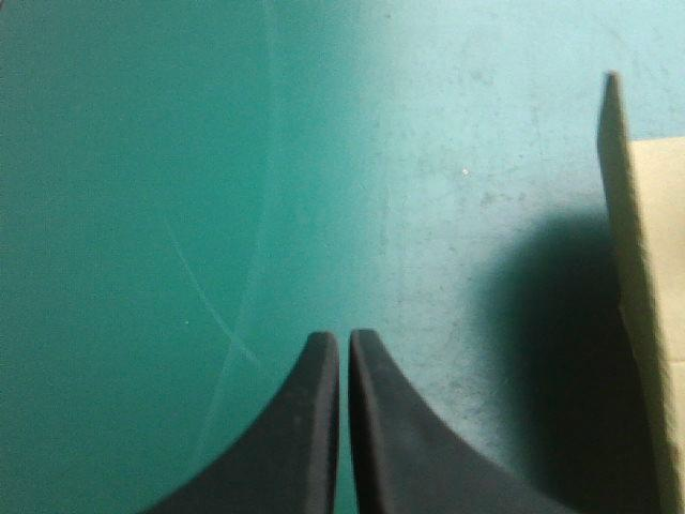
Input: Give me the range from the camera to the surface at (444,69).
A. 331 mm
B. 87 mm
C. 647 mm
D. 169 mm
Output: A
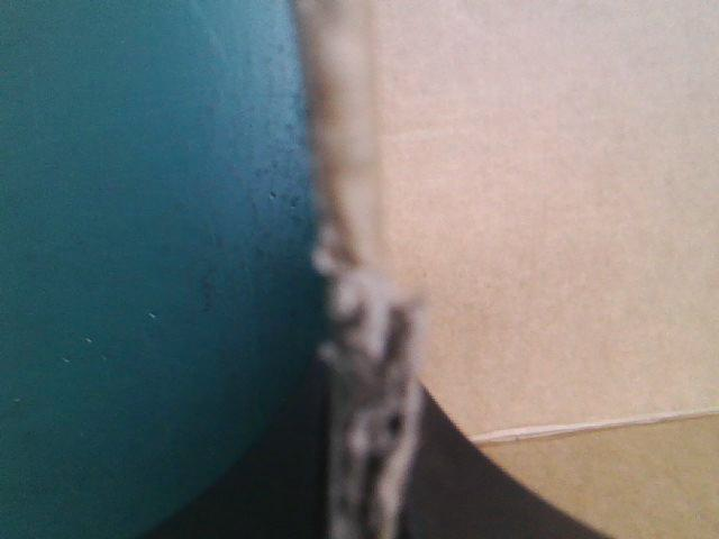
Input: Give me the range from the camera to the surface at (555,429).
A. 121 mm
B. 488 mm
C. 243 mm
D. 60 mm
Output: C
